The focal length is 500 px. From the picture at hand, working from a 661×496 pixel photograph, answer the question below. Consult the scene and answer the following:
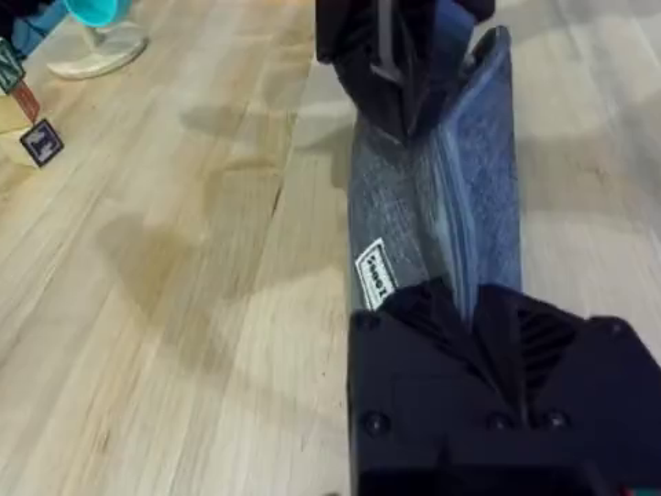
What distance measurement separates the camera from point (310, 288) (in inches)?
11.48

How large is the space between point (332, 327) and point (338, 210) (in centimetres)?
8.9

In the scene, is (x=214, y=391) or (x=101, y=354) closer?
(x=214, y=391)

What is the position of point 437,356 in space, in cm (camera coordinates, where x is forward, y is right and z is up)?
(14.4, 3.1, -3.1)

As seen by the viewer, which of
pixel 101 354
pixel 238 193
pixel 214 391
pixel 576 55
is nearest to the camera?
pixel 214 391

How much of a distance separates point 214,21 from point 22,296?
0.358 m

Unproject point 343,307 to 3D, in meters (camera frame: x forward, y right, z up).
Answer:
(0.280, 0.007, -0.034)

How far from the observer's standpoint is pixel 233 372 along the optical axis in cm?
26.3

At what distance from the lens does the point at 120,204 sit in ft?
1.190

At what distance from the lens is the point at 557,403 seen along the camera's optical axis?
12.1 cm

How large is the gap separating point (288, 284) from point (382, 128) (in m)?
0.107

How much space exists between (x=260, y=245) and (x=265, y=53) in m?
0.246

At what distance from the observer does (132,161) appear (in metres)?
0.394

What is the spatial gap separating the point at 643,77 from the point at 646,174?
0.366 feet

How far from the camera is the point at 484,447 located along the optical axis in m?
0.099

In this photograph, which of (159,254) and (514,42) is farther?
(514,42)

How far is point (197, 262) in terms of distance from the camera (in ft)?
1.040

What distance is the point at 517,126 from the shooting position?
1.189 ft

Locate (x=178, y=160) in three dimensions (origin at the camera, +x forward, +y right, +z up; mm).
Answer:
(388, -117, 67)

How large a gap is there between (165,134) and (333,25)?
21.0 cm

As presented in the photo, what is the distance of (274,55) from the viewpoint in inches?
18.67

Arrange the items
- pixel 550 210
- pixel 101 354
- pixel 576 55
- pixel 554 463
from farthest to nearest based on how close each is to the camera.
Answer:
pixel 576 55
pixel 550 210
pixel 101 354
pixel 554 463

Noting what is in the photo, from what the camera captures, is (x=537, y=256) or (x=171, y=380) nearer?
(x=171, y=380)
